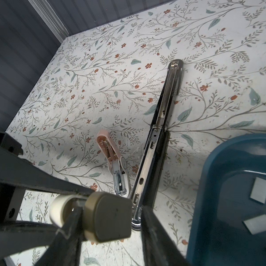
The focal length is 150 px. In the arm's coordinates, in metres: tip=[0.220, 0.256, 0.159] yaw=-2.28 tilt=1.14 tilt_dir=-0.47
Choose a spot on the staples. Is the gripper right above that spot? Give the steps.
Staples: pixel (260, 190)
Where the gripper would land: (111, 214)
Error right in the image ≈ 0.118 m
Error up in the image ≈ 0.030 m
Image right, in the arm's axes = (cos(yaw), sin(yaw)) = (cos(-2.28), sin(-2.28)) = (-0.651, -0.759)
Image up, in the arm's axes = (-sin(yaw), cos(yaw)) = (0.759, -0.651)
Move = error right × image right + error up × image up = 0.118 × (-0.651, -0.759) + 0.030 × (0.759, -0.651) = (-0.054, -0.109) m
Target = tip + move = (0.220, 0.256) + (-0.054, -0.109) = (0.166, 0.147) m
Length of the move = √((-0.054)² + (-0.109)²) = 0.122 m
Lined up (within 0.02 m)? 0.122 ≥ 0.02, so no
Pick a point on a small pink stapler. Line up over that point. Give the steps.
Small pink stapler: pixel (108, 150)
Where the gripper would land: (111, 214)
Error right in the image ≈ -0.061 m
Error up in the image ≈ 0.107 m
Image right, in the arm's axes = (cos(yaw), sin(yaw)) = (cos(-2.28), sin(-2.28)) = (-0.651, -0.759)
Image up, in the arm's axes = (-sin(yaw), cos(yaw)) = (0.759, -0.651)
Move = error right × image right + error up × image up = -0.061 × (-0.651, -0.759) + 0.107 × (0.759, -0.651) = (0.121, -0.023) m
Target = tip + move = (0.220, 0.256) + (0.121, -0.023) = (0.341, 0.233) m
Length of the move = √(0.121² + (-0.023)²) = 0.123 m
Lined up already (within 0.02 m)? 0.123 ≥ 0.02, so no
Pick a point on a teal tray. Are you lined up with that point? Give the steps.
Teal tray: pixel (205, 184)
Where the gripper would land: (111, 214)
Error right in the image ≈ 0.062 m
Error up in the image ≈ 0.029 m
Image right, in the arm's axes = (cos(yaw), sin(yaw)) = (cos(-2.28), sin(-2.28)) = (-0.651, -0.759)
Image up, in the arm's axes = (-sin(yaw), cos(yaw)) = (0.759, -0.651)
Move = error right × image right + error up × image up = 0.062 × (-0.651, -0.759) + 0.029 × (0.759, -0.651) = (-0.018, -0.066) m
Target = tip + move = (0.220, 0.256) + (-0.018, -0.066) = (0.202, 0.190) m
Length of the move = √((-0.018)² + (-0.066)²) = 0.068 m
Lined up (within 0.02 m)? 0.068 ≥ 0.02, so no
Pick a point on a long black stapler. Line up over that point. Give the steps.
Long black stapler: pixel (161, 129)
Where the gripper would land: (111, 214)
Error right in the image ≈ 0.029 m
Error up in the image ≈ 0.125 m
Image right, in the arm's axes = (cos(yaw), sin(yaw)) = (cos(-2.28), sin(-2.28)) = (-0.651, -0.759)
Image up, in the arm's axes = (-sin(yaw), cos(yaw)) = (0.759, -0.651)
Move = error right × image right + error up × image up = 0.029 × (-0.651, -0.759) + 0.125 × (0.759, -0.651) = (0.076, -0.103) m
Target = tip + move = (0.220, 0.256) + (0.076, -0.103) = (0.296, 0.153) m
Length of the move = √(0.076² + (-0.103)²) = 0.128 m
Lined up already (within 0.02 m)? 0.128 ≥ 0.02, so no
